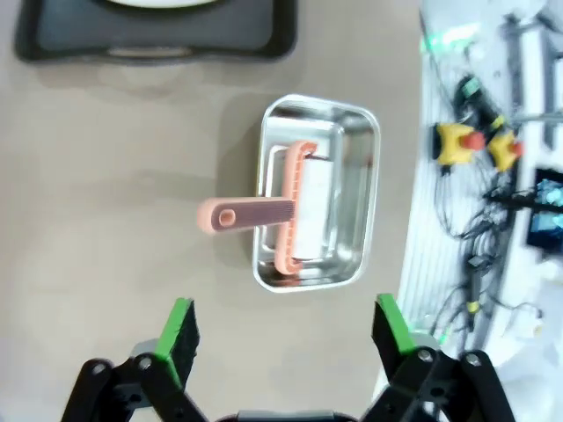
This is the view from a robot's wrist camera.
Point (492, 219) appears at a camera distance of 28.6 in.
Between point (210, 316) and point (25, 327), the distance is 8.8 in.
Point (25, 327) has a depth from the camera of 10.2 in.
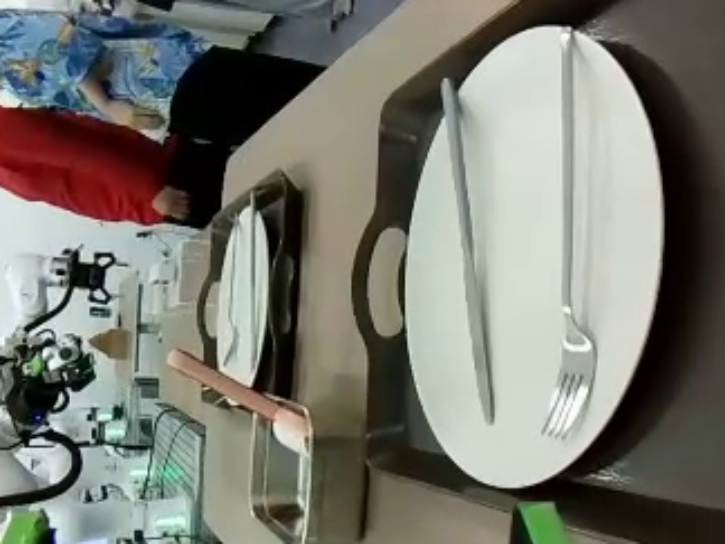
Point (258, 189) appears at a camera distance of 40.2 in.
Between point (276, 128) and point (390, 406), the distance is 21.1 in.
Point (390, 406) has a depth from the camera of 23.6 in.
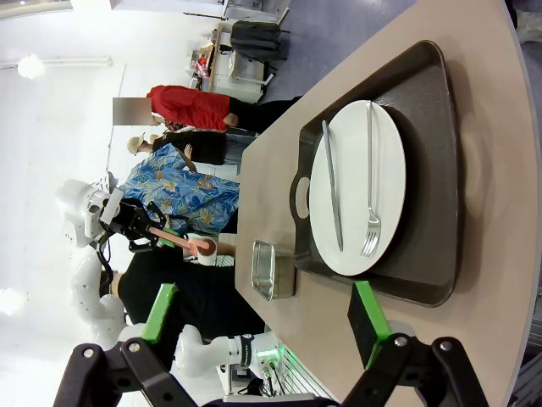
Point (301, 243) appears at a camera distance of 23.9 in.
Between point (207, 219) and point (397, 18), the distance is 62.2 in.
Point (66, 11) has a depth from the camera of 128.8 in.
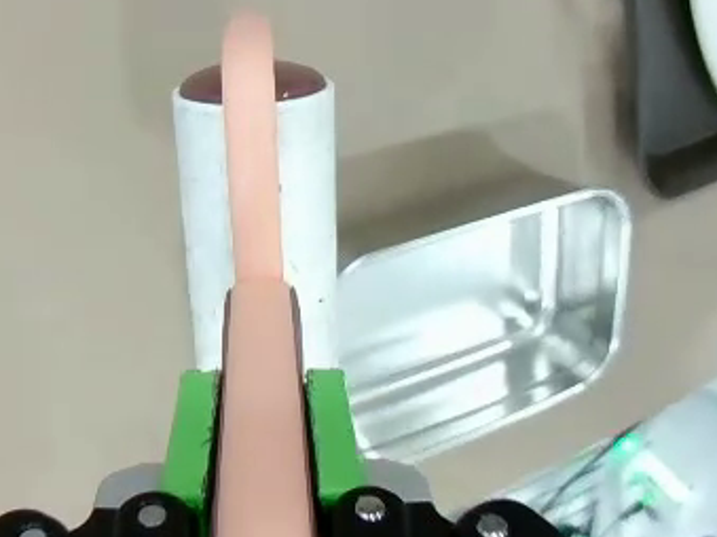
Point (68, 32) appears at a camera distance of 11.7 in.
Between point (379, 362) and point (563, 383), the distance is 4.4 in.
Point (506, 180) has a depth from the camera of 16.9 in.
